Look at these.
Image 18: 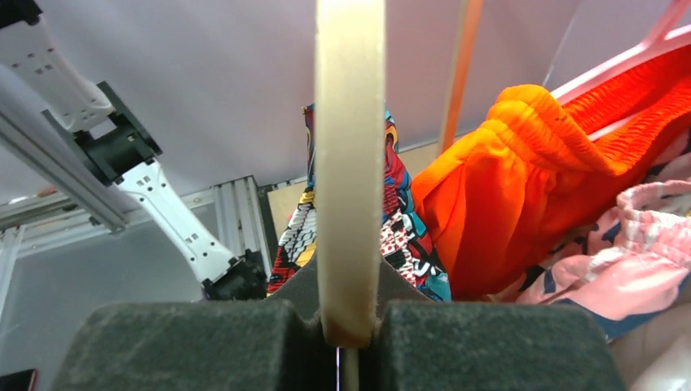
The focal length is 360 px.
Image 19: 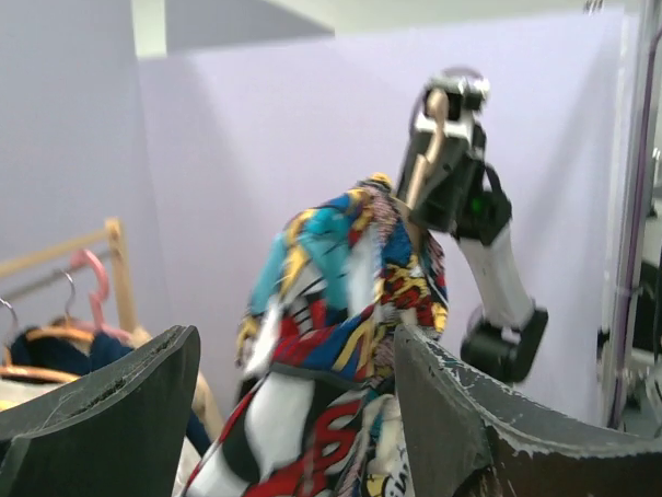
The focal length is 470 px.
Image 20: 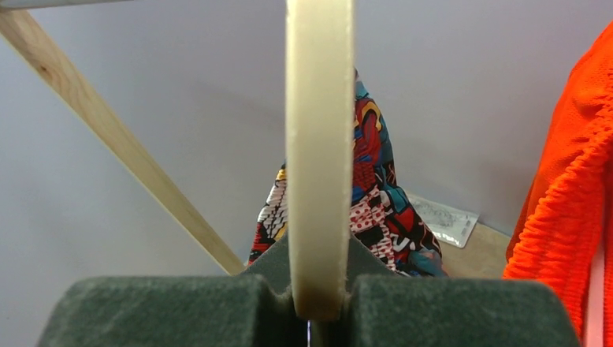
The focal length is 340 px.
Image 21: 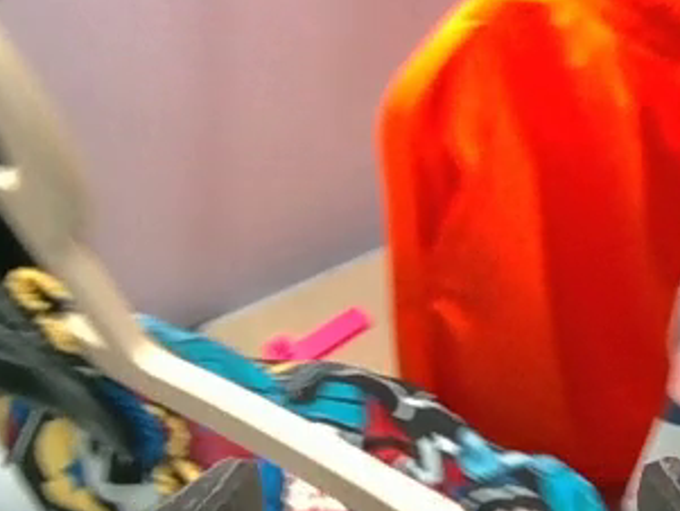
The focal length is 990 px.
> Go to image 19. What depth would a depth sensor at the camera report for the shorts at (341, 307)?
247 millimetres
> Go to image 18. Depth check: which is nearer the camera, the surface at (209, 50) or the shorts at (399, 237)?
the shorts at (399, 237)
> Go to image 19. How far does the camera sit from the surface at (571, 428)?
70 millimetres
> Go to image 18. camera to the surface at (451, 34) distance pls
679 millimetres
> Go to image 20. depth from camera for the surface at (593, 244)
179 millimetres
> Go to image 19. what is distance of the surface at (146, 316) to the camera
1167 millimetres
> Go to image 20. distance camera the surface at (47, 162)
483 millimetres
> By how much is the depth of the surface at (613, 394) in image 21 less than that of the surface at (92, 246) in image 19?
160 millimetres
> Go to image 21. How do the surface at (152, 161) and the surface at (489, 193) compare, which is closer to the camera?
the surface at (489, 193)
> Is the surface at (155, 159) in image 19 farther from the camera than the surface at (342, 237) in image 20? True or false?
true
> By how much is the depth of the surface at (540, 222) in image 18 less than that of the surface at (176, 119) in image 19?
731 millimetres
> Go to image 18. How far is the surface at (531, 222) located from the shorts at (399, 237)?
204 millimetres
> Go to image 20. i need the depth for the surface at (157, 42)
521 millimetres
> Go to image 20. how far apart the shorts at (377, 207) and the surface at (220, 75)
459 millimetres
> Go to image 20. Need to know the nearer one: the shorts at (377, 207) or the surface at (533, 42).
the shorts at (377, 207)
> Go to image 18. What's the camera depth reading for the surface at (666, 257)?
191 millimetres
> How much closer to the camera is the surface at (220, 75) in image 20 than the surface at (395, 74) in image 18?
109 millimetres
